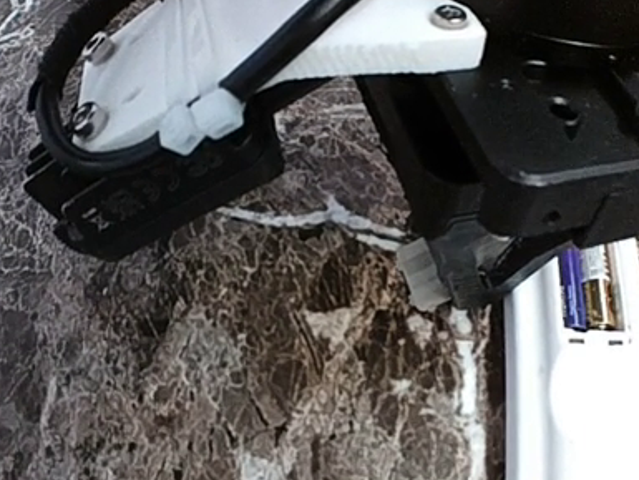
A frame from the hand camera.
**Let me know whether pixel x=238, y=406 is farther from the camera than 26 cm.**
No

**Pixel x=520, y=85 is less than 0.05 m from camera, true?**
No

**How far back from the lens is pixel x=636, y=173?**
Around 7.8 cm

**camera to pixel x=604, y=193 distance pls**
Around 7.9 cm

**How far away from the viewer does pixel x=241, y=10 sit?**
Around 9.4 cm

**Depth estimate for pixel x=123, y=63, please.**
Around 10.5 cm

